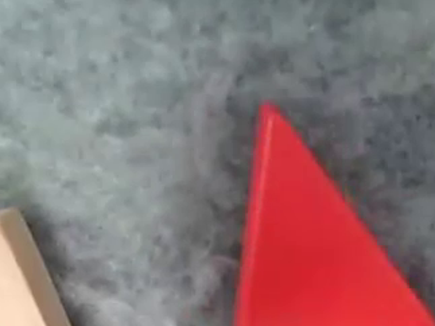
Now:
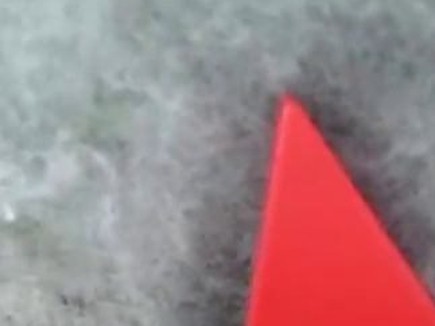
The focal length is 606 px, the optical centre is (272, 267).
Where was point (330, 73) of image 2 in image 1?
[393, 141]
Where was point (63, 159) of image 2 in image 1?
[203, 271]
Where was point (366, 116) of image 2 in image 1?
[433, 164]
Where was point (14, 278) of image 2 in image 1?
out of view
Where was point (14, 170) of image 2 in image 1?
[167, 291]
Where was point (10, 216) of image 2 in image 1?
out of view
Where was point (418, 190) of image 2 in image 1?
out of view
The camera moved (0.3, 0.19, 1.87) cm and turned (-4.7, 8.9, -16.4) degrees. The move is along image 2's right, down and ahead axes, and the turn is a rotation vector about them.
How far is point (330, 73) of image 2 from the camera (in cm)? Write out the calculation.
Match in image 1: (393, 141)
Lens distortion: small
Without the rotation = (393, 141) rotated by (4.7, -8.9, 16.4) degrees = (337, 118)
Disparity in y = 118 - 73 = 45 px
Pixels from centre = 118 - 267 = -149 px
Depth = (focal length * move down - pixels from centre * move ahead) / disparity = (606 * 0.19 - (-149) * 1.87) / 45 = (115.14 - (-278.63)) / 45 = 393.77 / 45 = 8.8 cm
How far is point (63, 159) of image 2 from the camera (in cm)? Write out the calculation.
Match in image 1: (203, 271)
Lens distortion: small
Without the rotation = (203, 271) rotated by (4.7, -8.9, 16.4) degrees = (115, 187)
Disparity in x = 115 - 63 = 52 px
Pixels from centre = 115 - 272 = -157 px
Depth = (focal length * move right - pixels from centre * move ahead) / disparity = (606 * 0.3 - (-157) * 1.87) / 52 = (181.8 - (-293.59)) / 52 = 475.39 / 52 = 9.1 cm
